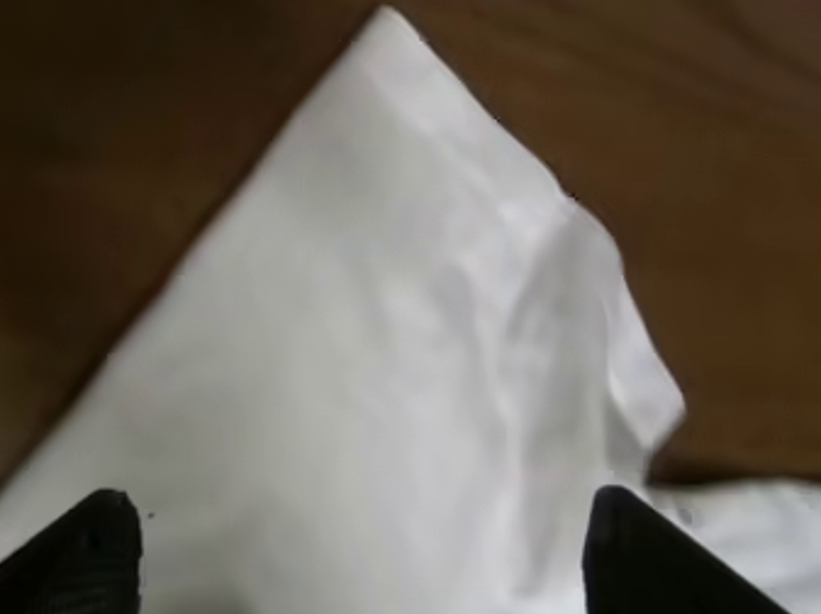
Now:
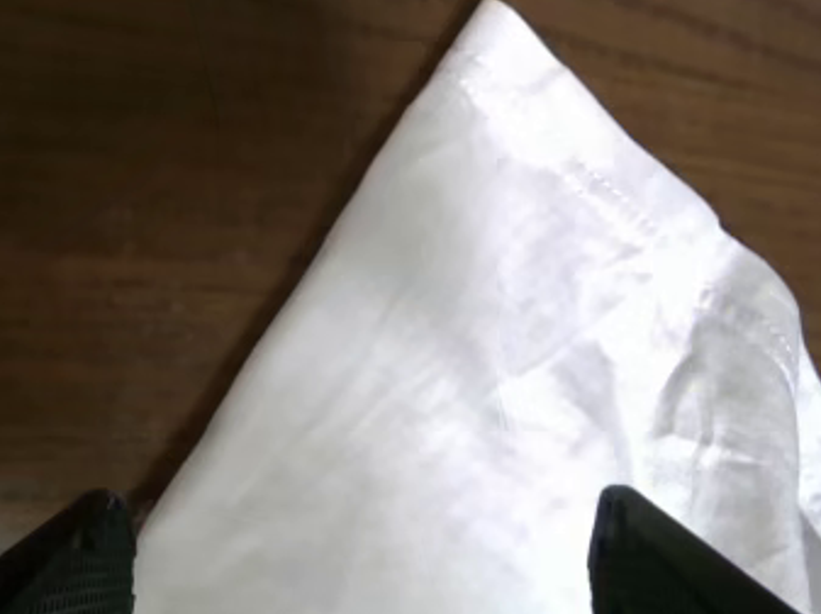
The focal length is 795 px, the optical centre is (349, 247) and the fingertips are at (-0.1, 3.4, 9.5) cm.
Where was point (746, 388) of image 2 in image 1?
[574, 309]
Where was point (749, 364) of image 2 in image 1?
[577, 291]
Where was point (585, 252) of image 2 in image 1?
[454, 198]
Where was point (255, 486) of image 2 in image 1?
[184, 348]
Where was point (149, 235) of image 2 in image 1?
[120, 153]
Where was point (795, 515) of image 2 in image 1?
[608, 409]
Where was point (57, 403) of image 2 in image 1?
[33, 276]
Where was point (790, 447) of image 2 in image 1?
[605, 355]
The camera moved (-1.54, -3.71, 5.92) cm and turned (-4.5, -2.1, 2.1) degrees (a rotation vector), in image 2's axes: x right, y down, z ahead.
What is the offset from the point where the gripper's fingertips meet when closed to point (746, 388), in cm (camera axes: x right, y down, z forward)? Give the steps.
In image 1: (574, 309)
Lens distortion: small
With the camera's turn undone = (574, 309) rotated by (4.5, 2.1, -2.1) degrees = (606, 238)
Shift in y = 238 - 388 = -150 px
Pixels from centre = 238 - 247 = -9 px
Depth = (focal length * move down - pixels from centre * move ahead) / shift = (795 * (-3.71) - (-9) * 5.92) / (-150) = (-2949.45 - (-53.28)) / (-150) = -2896.17 / (-150) = 19.3 cm
Right of the camera = (x - centre x) * depth / focal length = (746 - 349) * 19.3 / 795 = 9.6 cm
Down from the camera = (y - centre y) * depth / focal length = (388 - 247) * 19.3 / 795 = 3.4 cm
From the fingertips = (right, down, depth) - fingertips = (9.6, 3.4, 19.3) - (-0.1, 3.4, 9.5) = (9.7, 0.0, 9.8) cm
Would the fingertips close on that exact spot? no
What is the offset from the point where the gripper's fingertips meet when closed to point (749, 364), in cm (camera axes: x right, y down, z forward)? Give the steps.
In image 1: (577, 291)
Lens distortion: small
With the camera's turn undone = (577, 291) rotated by (4.5, 2.1, -2.1) degrees = (609, 220)
Shift in y = 220 - 364 = -144 px
Pixels from centre = 220 - 247 = -27 px
Depth = (focal length * move down - pixels from centre * move ahead) / shift = (795 * (-3.71) - (-27) * 5.92) / (-144) = (-2949.45 - (-159.84)) / (-144) = -2789.61 / (-144) = 19.4 cm
Right of the camera = (x - centre x) * depth / focal length = (749 - 349) * 19.4 / 795 = 9.8 cm
Down from the camera = (y - centre y) * depth / focal length = (364 - 247) * 19.4 / 795 = 2.9 cm
From the fingertips = (right, down, depth) - fingertips = (9.8, 2.9, 19.4) - (-0.1, 3.4, 9.5) = (9.9, -0.5, 9.9) cm
Would the fingertips close on that exact spot? no
